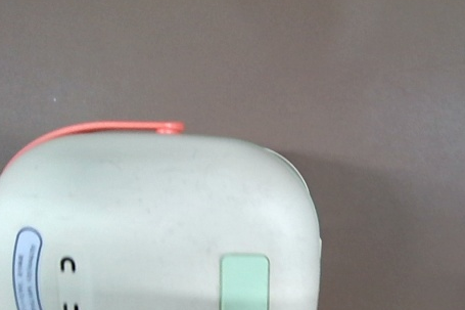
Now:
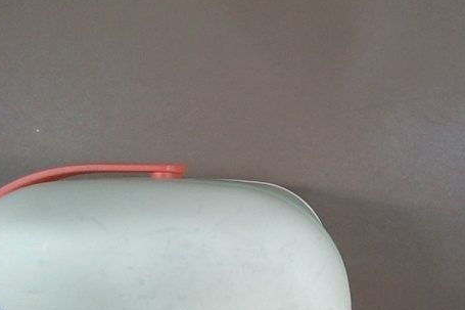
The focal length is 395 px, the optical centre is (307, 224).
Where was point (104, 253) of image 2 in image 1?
[119, 188]
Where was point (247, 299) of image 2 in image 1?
[232, 225]
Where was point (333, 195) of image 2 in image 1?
[318, 160]
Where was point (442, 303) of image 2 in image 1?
[414, 257]
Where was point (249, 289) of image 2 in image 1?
[234, 217]
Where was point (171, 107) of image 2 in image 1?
[173, 79]
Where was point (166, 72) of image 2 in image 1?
[168, 47]
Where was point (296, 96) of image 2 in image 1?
[285, 69]
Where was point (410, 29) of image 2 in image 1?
[388, 8]
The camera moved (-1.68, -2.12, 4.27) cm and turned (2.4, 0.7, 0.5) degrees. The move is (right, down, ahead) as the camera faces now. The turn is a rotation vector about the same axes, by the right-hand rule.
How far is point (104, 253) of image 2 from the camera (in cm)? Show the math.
Match in image 1: (119, 188)
Lens distortion: small
Without the rotation = (119, 188) rotated by (-2.4, -0.7, -0.5) degrees = (113, 206)
Disparity in y = 206 − 253 = -47 px
Pixels from centre = 206 − 224 = -18 px
Depth = (focal length × move down − pixels from centre × move ahead) ÷ disparity = (395 × (-2.12) − (-18) × 4.27) ÷ (-47) = (-837.4 − (-76.86)) ÷ (-47) = -760.54 ÷ (-47) = 16.2 cm
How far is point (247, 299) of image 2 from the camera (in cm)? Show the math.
Match in image 1: (232, 225)
Lens distortion: small
Without the rotation = (232, 225) rotated by (-2.4, -0.7, -0.5) degrees = (227, 242)
Disparity in y = 242 − 299 = -57 px
Pixels from centre = 242 − 224 = 18 px
Depth = (focal length × move down − pixels from centre × move ahead) ÷ disparity = (395 × (-2.12) − 18 × 4.27) ÷ (-57) = (-837.4 − 76.86) ÷ (-57) = -914.26 ÷ (-57) = 16.0 cm
